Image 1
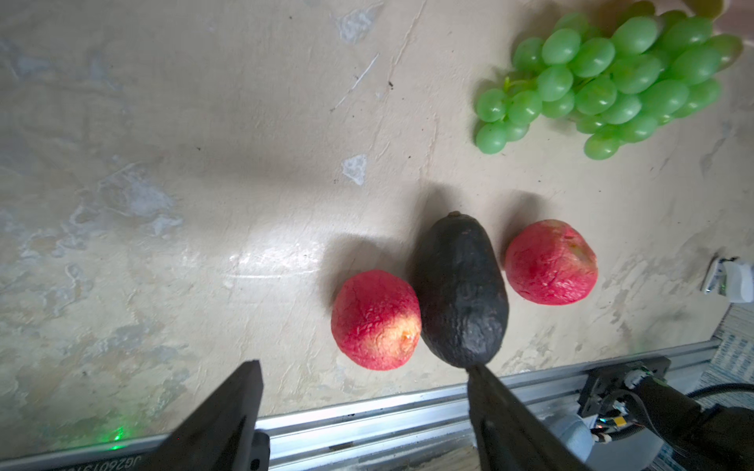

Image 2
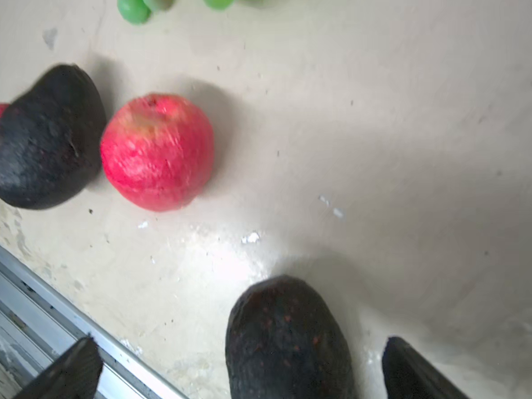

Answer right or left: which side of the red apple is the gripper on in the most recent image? right
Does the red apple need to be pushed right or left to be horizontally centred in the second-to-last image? left
